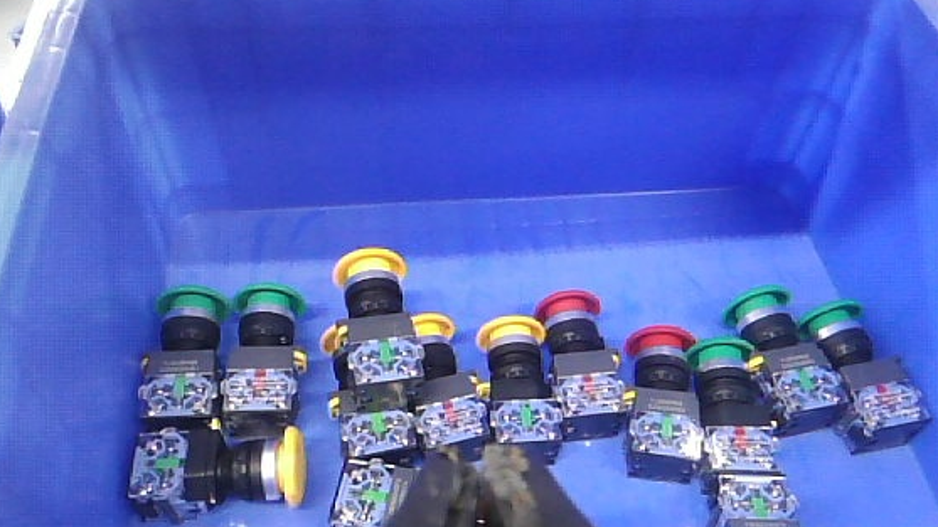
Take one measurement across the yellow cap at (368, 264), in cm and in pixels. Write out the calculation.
Actual size ≈ 3.6 cm
Opposite edges: (334, 270), (403, 259)
Apparent size = √((403 - 334)² + (270 - 259)²) = 70 px
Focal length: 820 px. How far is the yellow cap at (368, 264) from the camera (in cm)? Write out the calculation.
Depth = focal length × actual size / apparent size = 820 × 3.6 / 70 = 42.2 cm
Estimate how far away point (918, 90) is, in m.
0.417
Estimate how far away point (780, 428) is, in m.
0.431
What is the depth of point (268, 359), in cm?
42.0
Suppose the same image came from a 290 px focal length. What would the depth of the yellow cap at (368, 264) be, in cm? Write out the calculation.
Depth = focal length × actual size / apparent size = 290 × 3.6 / 70 = 14.9 cm
